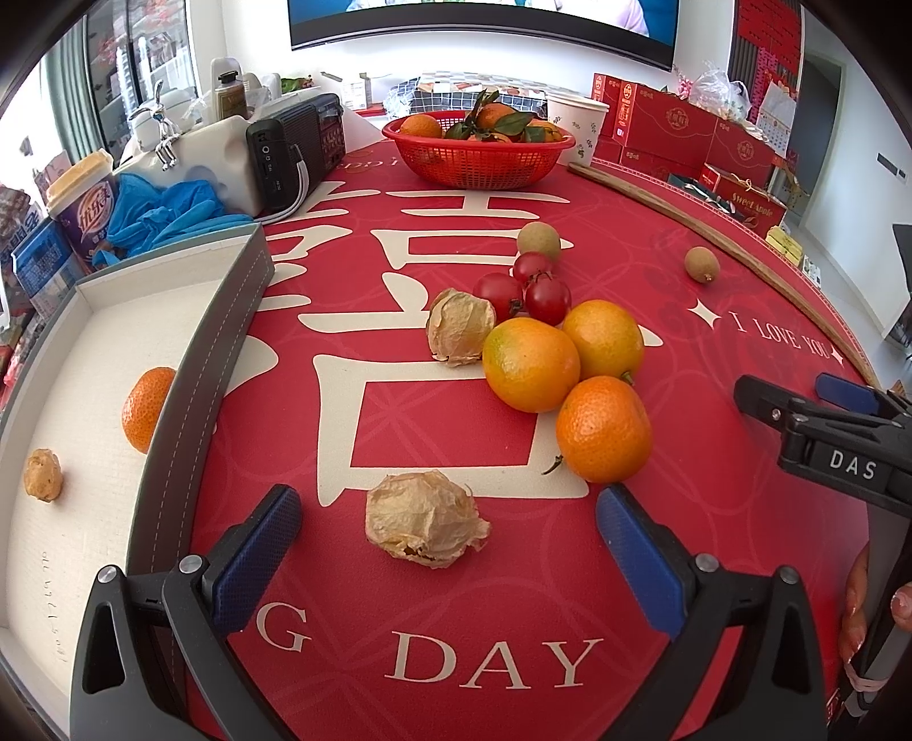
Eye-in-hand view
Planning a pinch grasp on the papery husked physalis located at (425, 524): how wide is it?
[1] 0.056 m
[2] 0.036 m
[2]

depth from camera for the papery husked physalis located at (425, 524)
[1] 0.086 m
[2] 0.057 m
[1]

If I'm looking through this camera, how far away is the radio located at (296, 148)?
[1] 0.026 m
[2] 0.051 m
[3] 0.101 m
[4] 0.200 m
[4]

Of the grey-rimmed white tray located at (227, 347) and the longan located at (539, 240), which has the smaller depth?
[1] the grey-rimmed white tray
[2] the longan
[1]

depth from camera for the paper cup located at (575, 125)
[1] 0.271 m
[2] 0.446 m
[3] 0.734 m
[1]

